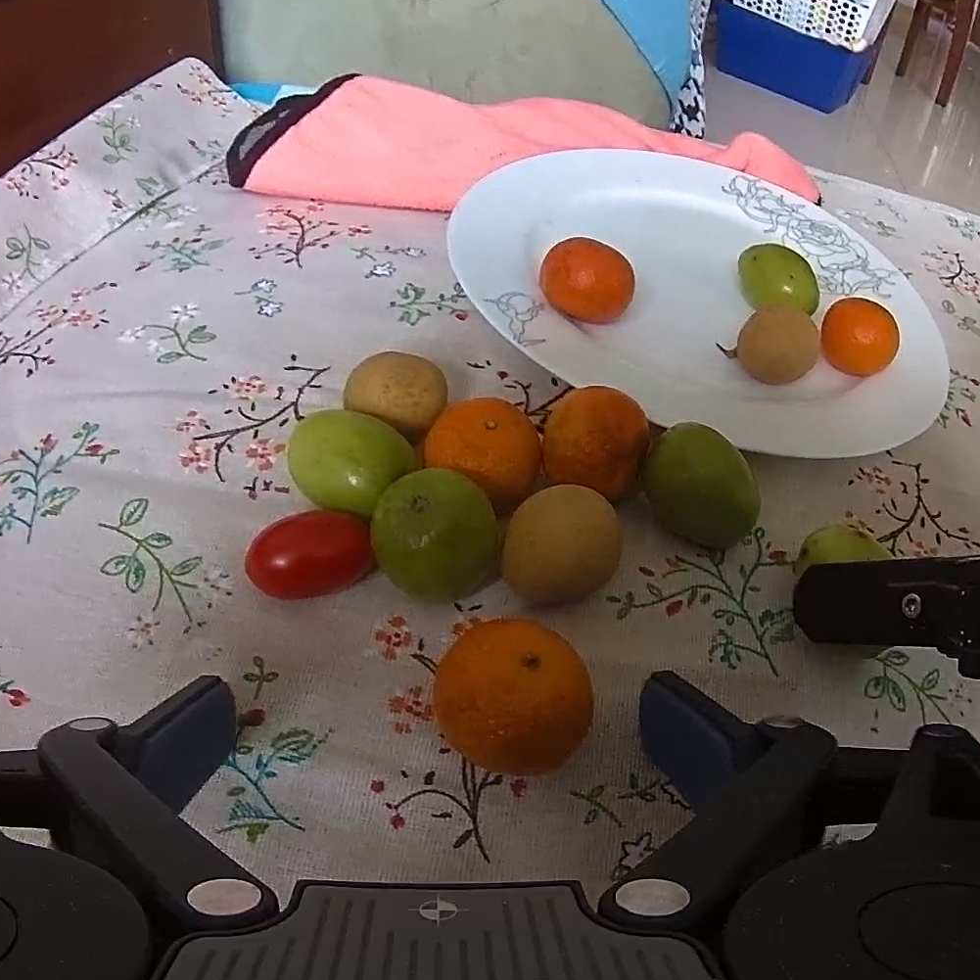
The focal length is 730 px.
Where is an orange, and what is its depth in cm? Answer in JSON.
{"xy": [513, 686], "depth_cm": 14.0}
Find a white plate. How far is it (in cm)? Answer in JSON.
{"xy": [681, 217], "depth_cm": 30.0}
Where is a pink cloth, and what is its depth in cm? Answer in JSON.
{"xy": [377, 143], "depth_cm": 30.4}
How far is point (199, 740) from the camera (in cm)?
11.9
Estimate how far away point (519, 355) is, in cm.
23.6
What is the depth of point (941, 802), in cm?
7.4
